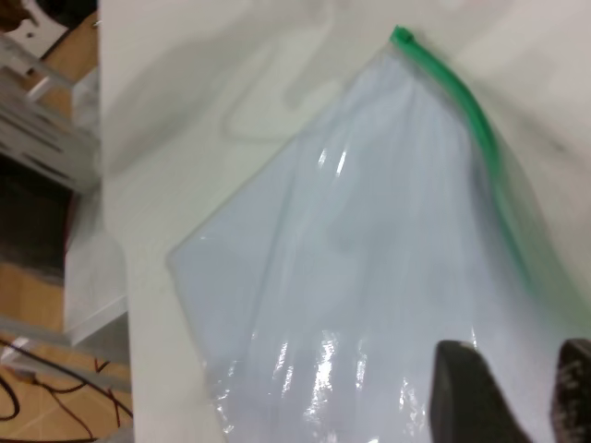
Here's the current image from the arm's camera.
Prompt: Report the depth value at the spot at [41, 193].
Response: 118.0 centimetres

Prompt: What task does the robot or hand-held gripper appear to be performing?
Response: The gripper appears to be approaching a plastic bag on the table, possibly to handle it.

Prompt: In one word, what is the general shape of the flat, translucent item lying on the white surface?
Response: Rectangular

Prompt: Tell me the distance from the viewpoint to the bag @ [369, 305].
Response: 30.8 centimetres

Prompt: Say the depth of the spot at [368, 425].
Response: 28.2 centimetres

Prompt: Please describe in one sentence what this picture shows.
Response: A clear plastic bag with a green strip along one edge lies on a white tabletop, with dark gripper tips at the lower right and a floor with cables visible at the left.

